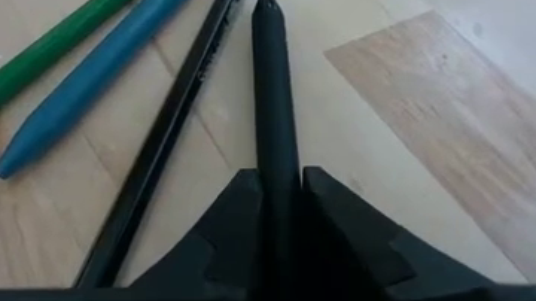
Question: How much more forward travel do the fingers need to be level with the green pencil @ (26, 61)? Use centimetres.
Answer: Something like 1.8 cm.

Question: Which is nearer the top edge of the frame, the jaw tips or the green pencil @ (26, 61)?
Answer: The green pencil @ (26, 61) is closer to the top edge than the jaw tips.

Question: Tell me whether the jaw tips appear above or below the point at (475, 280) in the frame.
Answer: The jaw tips appear above the point at (475, 280) in the frame.

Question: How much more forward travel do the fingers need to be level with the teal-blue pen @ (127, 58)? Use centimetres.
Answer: Something like 2.5 cm.

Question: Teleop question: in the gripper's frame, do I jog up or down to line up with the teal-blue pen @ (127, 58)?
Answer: Shift up.

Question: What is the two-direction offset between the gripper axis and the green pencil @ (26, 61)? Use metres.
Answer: Move 0.061 m to the left and 0.026 m up.

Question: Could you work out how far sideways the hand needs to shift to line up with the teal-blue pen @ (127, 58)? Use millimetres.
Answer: Close to 38 mm to the left.

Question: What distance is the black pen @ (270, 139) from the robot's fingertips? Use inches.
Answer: 0.5 in away.

